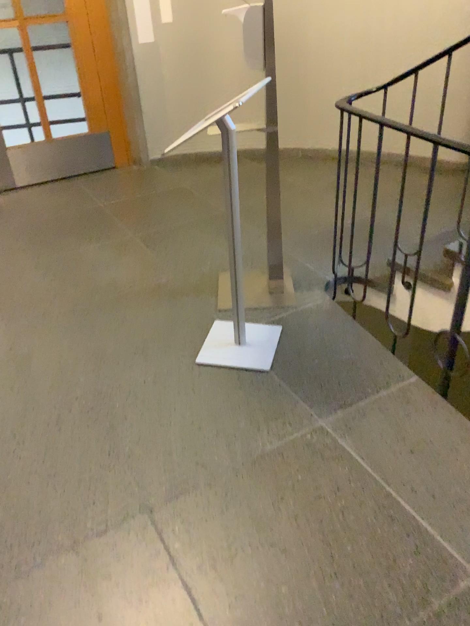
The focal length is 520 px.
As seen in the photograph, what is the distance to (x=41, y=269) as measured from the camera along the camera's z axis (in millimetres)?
3121

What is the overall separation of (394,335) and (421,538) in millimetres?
932

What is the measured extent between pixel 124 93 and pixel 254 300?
2.63 meters

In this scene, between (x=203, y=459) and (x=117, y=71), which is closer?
(x=203, y=459)

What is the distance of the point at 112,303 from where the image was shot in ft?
8.94

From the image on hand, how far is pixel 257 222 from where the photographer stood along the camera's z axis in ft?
11.0

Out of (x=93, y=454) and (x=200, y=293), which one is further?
(x=200, y=293)

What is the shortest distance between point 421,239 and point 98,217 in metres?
2.46

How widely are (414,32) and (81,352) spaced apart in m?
3.29

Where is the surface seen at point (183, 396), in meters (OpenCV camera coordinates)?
(-0.20, 0.36, 2.08)

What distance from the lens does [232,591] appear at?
1.40 m

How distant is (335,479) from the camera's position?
170 centimetres

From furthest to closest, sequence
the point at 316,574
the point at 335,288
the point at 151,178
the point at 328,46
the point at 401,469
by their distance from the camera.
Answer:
the point at 151,178, the point at 328,46, the point at 335,288, the point at 401,469, the point at 316,574

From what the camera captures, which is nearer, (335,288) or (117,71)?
(335,288)

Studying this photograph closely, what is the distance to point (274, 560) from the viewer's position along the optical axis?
147cm

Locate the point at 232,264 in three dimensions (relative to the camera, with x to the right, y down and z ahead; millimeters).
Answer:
(-5, -166, 2053)

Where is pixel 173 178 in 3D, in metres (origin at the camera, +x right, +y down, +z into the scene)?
(-0.51, -1.08, 4.40)

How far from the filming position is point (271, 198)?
2.41m

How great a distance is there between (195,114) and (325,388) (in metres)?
3.20

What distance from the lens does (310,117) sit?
447cm

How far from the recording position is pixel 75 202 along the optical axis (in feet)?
13.3

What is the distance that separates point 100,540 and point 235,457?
0.50m

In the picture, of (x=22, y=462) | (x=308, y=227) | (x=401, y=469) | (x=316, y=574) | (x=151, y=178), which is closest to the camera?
(x=316, y=574)
